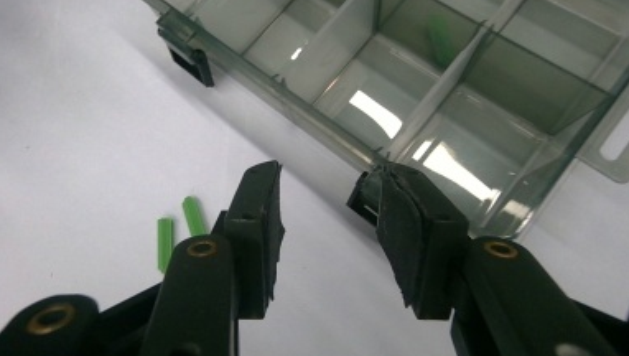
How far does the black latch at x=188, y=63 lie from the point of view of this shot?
6.8 inches.
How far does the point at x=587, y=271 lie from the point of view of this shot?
5.8 inches.
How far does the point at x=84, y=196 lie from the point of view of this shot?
7.0 inches.
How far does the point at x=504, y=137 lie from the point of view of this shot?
6.4 inches.
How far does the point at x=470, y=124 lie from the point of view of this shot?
6.5 inches.
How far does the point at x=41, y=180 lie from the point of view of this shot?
7.2 inches.
